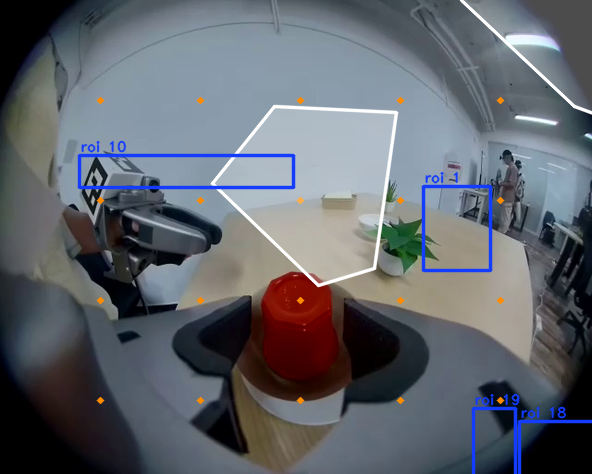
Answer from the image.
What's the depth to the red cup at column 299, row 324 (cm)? approx. 6.8 cm
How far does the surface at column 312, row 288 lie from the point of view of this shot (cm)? approx. 8.9 cm
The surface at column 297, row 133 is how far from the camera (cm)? approx. 76.7 cm
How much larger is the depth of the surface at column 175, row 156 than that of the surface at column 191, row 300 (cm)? approx. 39.7 cm
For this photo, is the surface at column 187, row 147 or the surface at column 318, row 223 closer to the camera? the surface at column 318, row 223
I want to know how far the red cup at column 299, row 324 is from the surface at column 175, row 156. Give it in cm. approx. 99.6 cm
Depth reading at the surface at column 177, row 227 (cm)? approx. 11.1 cm
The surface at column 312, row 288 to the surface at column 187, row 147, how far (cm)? approx. 96.4 cm
